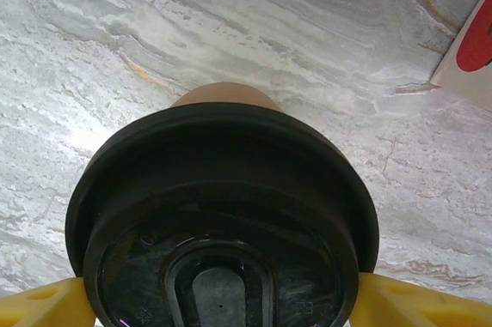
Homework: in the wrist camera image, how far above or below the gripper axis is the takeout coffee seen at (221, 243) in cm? Up: 2.4cm
